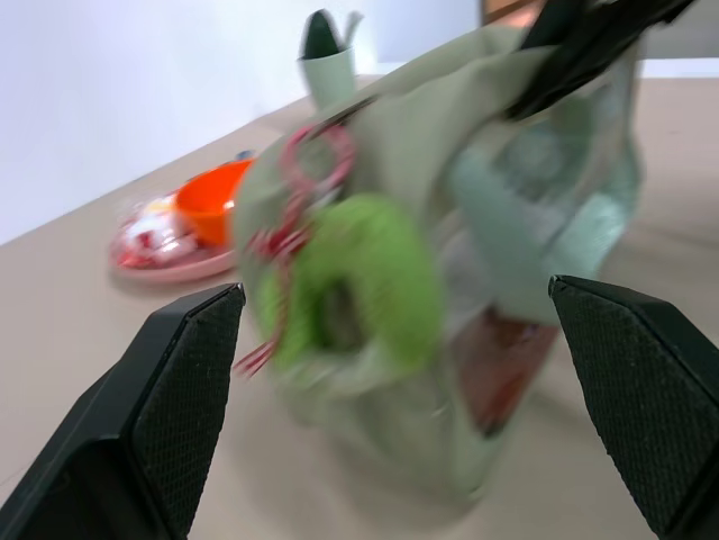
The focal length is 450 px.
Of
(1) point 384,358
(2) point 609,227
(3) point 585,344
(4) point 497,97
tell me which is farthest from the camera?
(2) point 609,227

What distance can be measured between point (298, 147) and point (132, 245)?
0.294 metres

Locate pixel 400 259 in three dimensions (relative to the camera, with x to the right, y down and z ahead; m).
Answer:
(0.011, -0.004, 0.123)

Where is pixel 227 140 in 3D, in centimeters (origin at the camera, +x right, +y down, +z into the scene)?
(-21.9, -21.9, 72.8)

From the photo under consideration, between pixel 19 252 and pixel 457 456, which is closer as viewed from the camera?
pixel 457 456

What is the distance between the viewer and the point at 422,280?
0.407 feet

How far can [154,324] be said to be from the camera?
0.075 metres

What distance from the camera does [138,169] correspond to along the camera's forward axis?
2.179 feet

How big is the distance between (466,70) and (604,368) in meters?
0.109

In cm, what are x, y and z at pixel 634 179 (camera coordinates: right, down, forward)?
(14.8, -5.0, 23.6)

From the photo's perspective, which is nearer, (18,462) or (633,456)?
(633,456)

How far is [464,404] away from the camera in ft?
0.529

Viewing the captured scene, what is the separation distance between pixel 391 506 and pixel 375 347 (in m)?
0.104

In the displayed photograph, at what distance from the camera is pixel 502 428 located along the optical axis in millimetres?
190

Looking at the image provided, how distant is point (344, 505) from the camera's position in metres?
0.198

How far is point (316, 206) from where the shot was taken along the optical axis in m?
0.139

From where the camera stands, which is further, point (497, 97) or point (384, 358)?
point (497, 97)

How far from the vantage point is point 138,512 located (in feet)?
0.196

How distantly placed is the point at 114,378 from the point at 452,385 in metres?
0.112

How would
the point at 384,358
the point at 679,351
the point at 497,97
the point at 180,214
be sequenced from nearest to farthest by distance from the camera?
the point at 679,351, the point at 384,358, the point at 497,97, the point at 180,214

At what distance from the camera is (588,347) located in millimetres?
89

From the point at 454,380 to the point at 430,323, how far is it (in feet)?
0.125
